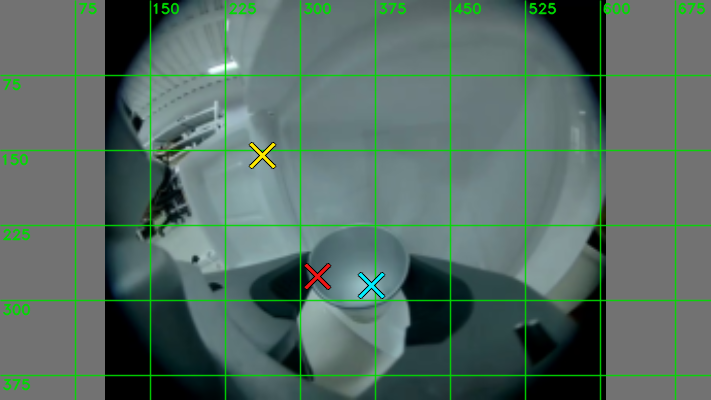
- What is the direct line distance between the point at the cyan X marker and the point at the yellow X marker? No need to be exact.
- about 8in
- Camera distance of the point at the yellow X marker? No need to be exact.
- about 5in
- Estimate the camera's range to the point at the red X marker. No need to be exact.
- about 2in
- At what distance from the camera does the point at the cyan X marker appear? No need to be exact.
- about 3in
